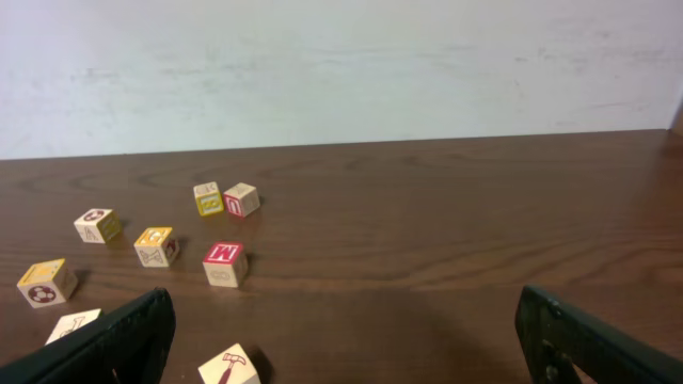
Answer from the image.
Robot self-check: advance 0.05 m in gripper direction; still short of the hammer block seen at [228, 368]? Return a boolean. true
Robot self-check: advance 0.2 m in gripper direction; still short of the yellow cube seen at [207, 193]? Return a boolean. true
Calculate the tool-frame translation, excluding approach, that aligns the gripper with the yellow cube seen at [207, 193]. It's 0.165 m left and 0.111 m down.
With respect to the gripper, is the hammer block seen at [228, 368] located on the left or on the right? I'd say left.
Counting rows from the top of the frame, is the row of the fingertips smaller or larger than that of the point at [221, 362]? The row number is smaller for the fingertips.
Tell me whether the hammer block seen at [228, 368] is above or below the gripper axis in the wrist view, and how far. Roughly 0.137 m down.
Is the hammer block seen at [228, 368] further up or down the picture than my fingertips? In the picture, the hammer block seen at [228, 368] appears further down.
